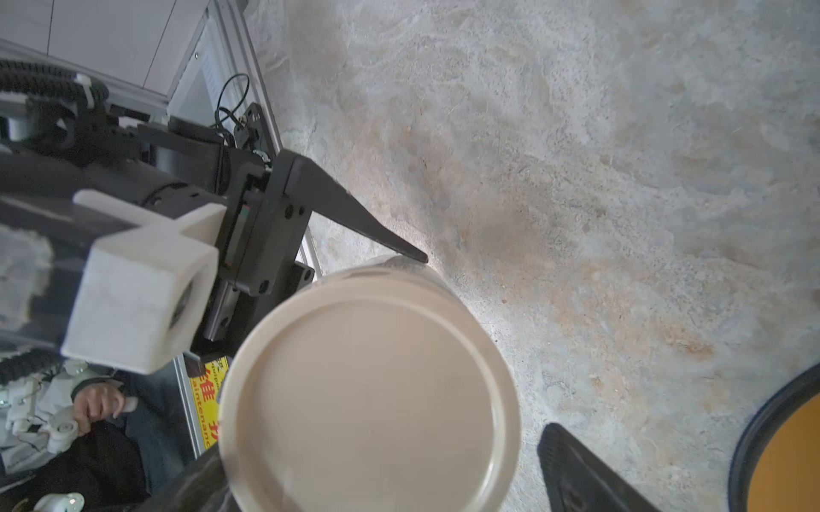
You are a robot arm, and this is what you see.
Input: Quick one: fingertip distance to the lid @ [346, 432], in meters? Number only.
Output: 0.03
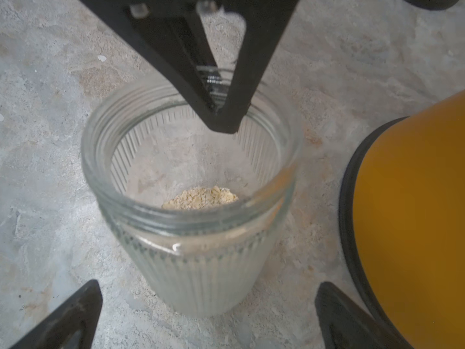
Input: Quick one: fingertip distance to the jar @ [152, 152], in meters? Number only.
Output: 0.15
